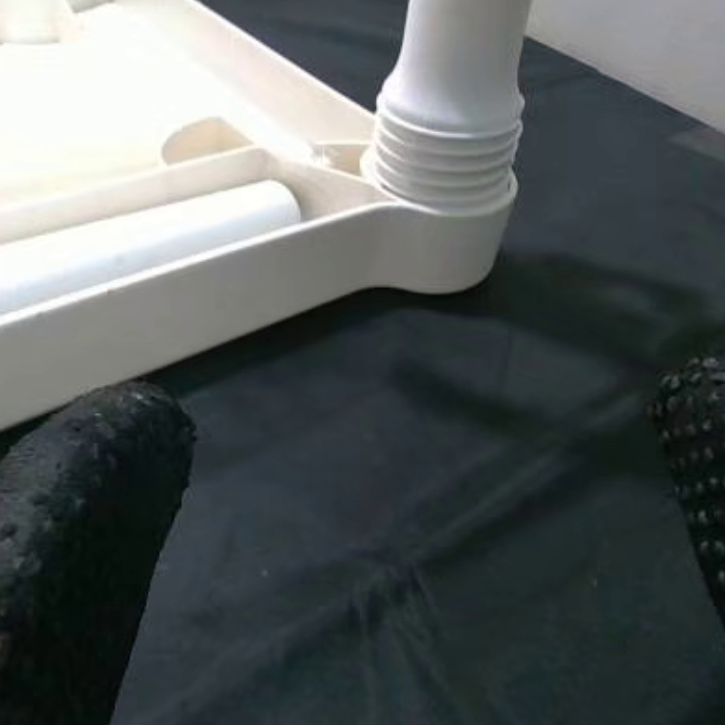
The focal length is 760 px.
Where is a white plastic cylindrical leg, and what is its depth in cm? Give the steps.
Location: (447, 106)
Opposite edges: (405, 33), (520, 54)
Size in pixels = sqrt((520 - 405)^2 + (54 - 33)^2) = 117 px
True size: about 3.7 cm
Depth = focal length * true size / size in pixels = 760 * 3.7 / 117 = 24.0 cm
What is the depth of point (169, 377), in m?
0.244
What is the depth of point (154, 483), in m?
0.086
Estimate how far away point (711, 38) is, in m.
0.436
